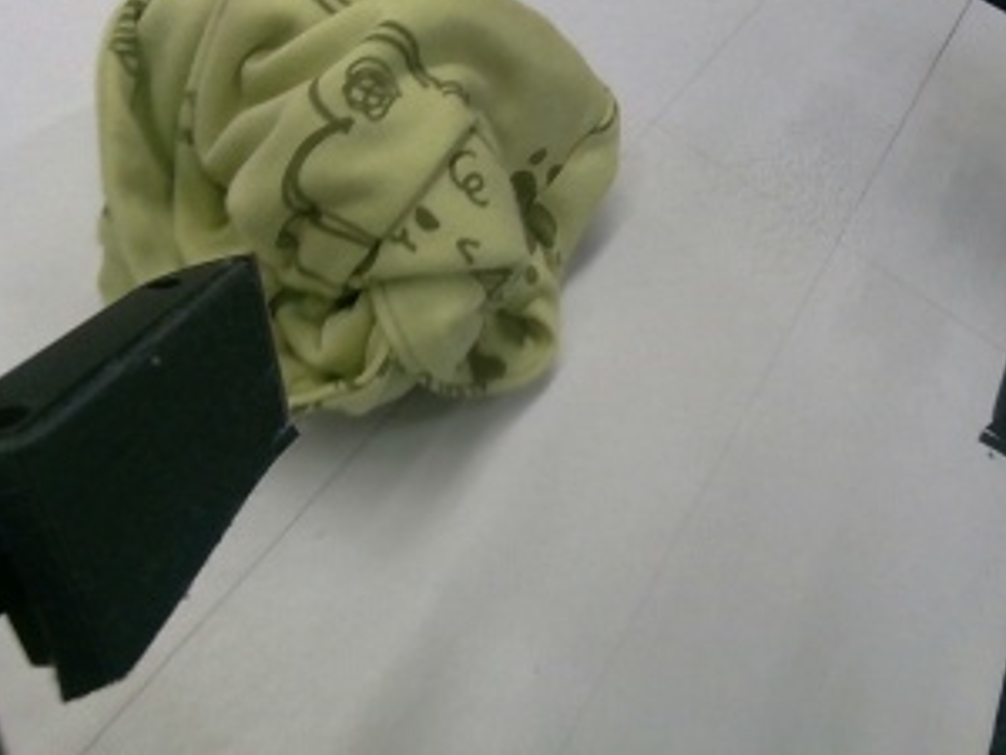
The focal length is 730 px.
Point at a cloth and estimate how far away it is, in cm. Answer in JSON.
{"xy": [367, 166], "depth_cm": 15.6}
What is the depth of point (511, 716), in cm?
18.3
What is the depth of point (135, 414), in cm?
6.3
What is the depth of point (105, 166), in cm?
18.4
